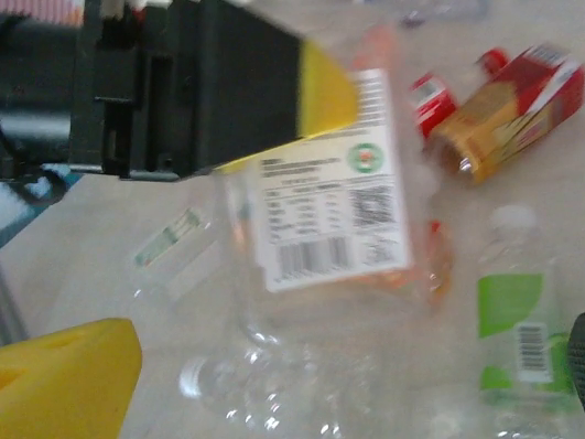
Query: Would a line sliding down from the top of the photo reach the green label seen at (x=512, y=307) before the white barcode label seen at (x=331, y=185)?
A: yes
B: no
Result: B
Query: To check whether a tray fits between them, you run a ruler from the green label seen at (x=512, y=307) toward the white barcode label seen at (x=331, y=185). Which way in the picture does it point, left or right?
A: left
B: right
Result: A
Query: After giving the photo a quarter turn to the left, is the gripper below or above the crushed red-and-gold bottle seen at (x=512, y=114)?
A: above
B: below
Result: B
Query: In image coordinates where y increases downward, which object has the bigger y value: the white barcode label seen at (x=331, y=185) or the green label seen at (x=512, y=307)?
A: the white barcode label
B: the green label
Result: B
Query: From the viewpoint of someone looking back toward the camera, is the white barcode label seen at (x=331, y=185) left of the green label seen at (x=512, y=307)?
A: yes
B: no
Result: B
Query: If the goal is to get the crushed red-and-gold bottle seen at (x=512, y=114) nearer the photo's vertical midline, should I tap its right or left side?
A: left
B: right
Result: B
